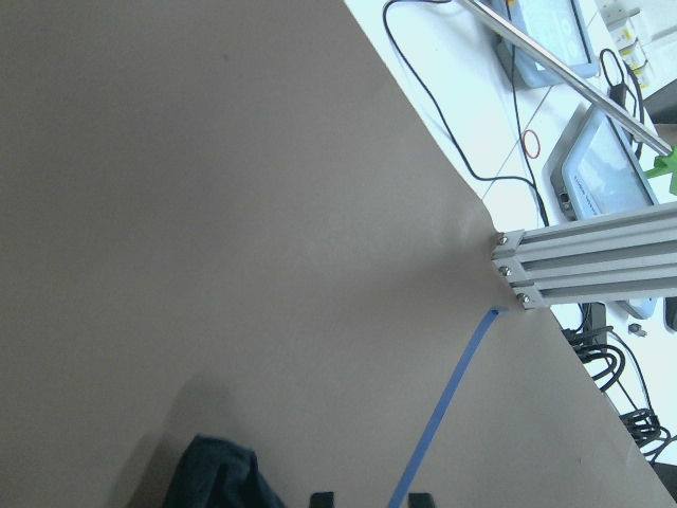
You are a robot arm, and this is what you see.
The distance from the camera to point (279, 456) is 0.280 meters.
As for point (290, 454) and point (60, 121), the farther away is point (290, 454).
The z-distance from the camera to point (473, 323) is 0.400 meters.
